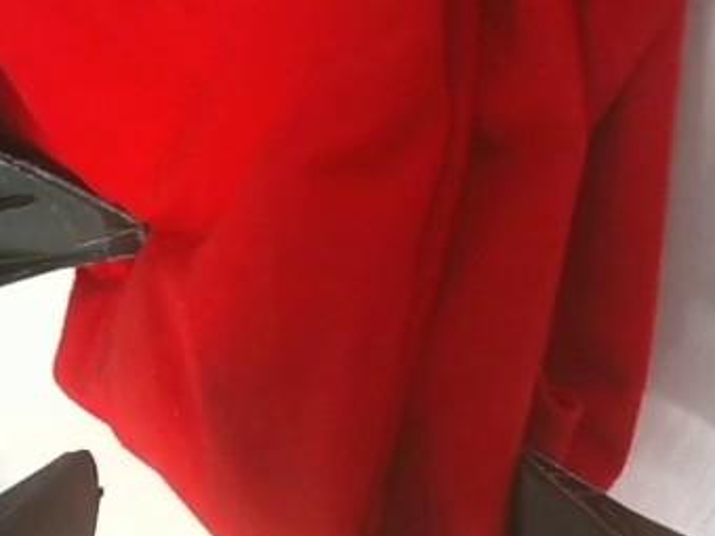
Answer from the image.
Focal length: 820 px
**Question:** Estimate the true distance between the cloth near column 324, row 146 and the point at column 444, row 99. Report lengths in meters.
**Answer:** 0.020 meters

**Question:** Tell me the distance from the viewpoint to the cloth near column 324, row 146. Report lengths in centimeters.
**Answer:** 13.6 centimeters

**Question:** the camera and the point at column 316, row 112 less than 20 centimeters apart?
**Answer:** yes

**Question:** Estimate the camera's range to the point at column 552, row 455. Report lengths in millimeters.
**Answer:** 146 millimeters

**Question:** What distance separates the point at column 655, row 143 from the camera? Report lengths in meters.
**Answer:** 0.142 meters

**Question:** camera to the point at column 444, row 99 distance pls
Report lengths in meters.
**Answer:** 0.133 meters

